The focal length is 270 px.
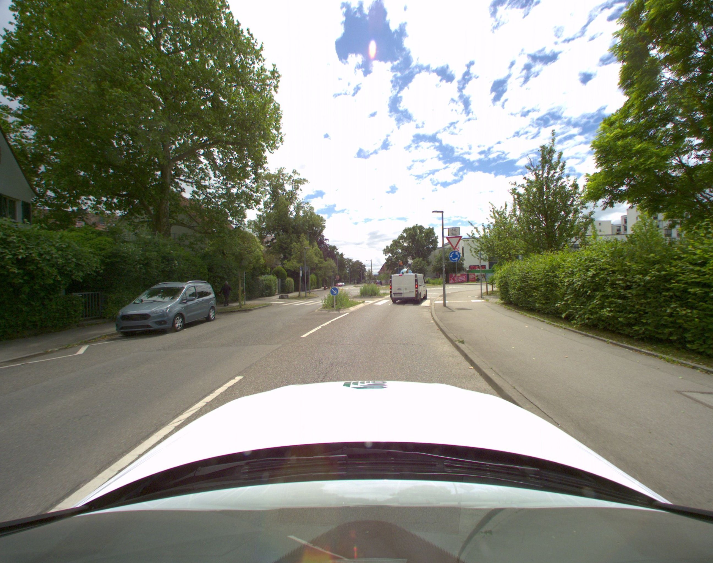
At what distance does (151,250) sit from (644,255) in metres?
17.2

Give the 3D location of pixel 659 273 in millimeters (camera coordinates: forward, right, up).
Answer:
(4721, 5272, 110)

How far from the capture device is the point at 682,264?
4.39m

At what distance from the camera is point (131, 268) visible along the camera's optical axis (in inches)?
459

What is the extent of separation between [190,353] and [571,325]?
955 cm

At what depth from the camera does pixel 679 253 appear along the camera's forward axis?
4.57 meters

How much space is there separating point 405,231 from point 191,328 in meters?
73.7

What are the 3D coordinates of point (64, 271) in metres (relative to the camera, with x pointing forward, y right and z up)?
(8.64, -9.62, 0.27)

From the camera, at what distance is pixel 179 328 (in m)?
9.20

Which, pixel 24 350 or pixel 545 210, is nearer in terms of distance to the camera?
pixel 24 350

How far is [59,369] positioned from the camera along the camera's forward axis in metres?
5.31

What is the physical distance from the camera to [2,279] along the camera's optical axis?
23.8 feet

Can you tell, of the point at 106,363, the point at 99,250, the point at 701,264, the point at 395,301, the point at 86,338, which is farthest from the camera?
the point at 395,301

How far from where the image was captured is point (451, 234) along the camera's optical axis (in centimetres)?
1410

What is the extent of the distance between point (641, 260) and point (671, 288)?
0.81 metres

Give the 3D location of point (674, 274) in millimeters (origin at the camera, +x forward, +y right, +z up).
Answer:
(4459, 5240, 95)

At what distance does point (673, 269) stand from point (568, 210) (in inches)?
353

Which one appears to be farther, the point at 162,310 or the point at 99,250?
the point at 99,250

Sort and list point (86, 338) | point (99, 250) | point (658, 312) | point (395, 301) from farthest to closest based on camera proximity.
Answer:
point (395, 301) → point (99, 250) → point (86, 338) → point (658, 312)

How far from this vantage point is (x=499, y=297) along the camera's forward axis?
1419cm

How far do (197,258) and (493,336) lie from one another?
1706cm

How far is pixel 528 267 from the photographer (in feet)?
32.2

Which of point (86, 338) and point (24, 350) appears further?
point (86, 338)
